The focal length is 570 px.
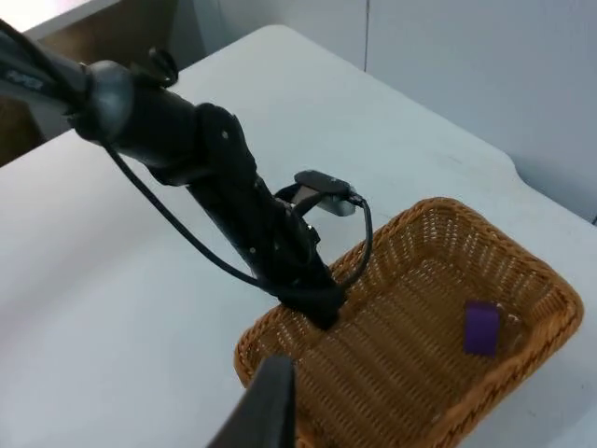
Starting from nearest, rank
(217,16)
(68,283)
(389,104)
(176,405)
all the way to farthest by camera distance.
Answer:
1. (176,405)
2. (68,283)
3. (389,104)
4. (217,16)

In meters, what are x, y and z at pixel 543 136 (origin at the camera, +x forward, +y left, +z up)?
(0.722, -0.309, 0.130)

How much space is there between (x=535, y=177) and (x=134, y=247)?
535 millimetres

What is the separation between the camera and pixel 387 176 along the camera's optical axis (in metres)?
0.768

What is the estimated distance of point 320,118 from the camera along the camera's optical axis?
0.851 metres

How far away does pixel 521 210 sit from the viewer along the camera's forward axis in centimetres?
71.8

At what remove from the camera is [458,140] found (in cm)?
80.3

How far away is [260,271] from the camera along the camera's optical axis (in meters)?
0.501

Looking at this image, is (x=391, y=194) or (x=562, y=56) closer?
(x=562, y=56)

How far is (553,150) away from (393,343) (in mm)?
333

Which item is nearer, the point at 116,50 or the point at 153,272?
the point at 153,272

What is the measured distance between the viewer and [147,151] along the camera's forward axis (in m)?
0.404

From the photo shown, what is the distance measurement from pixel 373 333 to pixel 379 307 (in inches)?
1.33

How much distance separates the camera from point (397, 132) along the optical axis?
0.822 metres

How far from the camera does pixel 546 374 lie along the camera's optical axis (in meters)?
0.584

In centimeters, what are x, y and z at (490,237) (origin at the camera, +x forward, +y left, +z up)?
(61.2, -20.6, 0.3)

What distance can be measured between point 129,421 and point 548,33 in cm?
61.3

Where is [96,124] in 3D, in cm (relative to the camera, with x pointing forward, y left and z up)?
(37.5, 13.1, 7.6)

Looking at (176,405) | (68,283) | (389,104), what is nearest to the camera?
(176,405)

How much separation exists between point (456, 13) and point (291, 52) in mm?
318

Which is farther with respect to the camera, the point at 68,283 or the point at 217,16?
the point at 217,16

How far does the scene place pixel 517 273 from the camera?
0.599m

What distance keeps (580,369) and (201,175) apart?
1.420 ft
